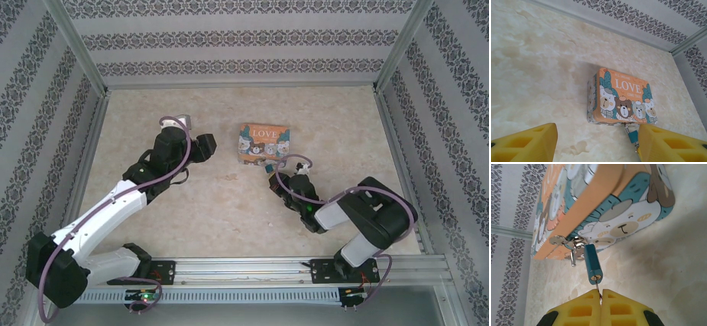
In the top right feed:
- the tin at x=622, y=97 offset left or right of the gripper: right by 61 millimetres
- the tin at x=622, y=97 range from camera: 325 millimetres
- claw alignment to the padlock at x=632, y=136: right by 87 millimetres, then down by 189 millimetres
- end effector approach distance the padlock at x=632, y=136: 165 millimetres
